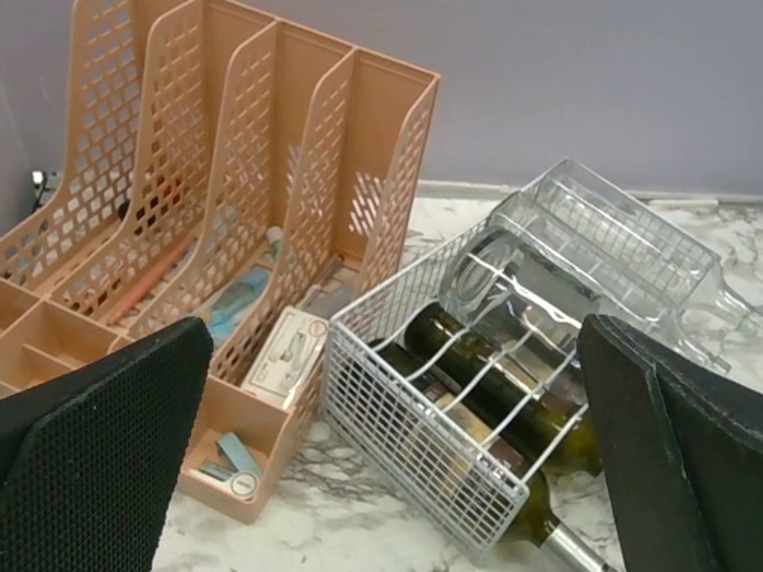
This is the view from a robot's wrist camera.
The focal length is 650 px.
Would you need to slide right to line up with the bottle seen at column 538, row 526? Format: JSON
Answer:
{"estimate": true}
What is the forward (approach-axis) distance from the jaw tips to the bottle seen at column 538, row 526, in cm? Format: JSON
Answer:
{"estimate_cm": 8.3}
